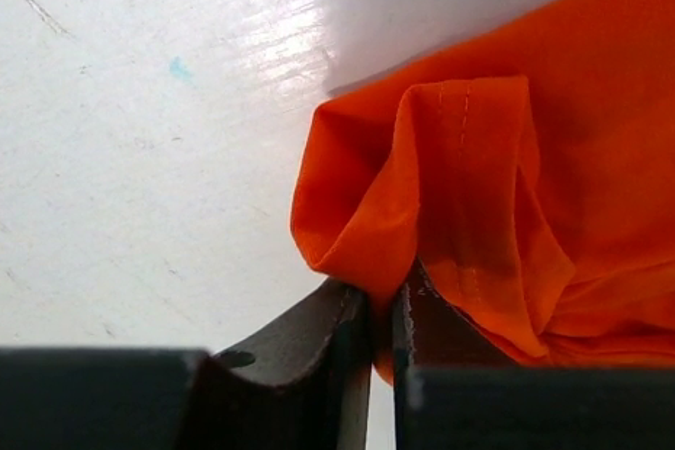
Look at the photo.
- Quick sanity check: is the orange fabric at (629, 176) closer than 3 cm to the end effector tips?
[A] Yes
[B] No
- B
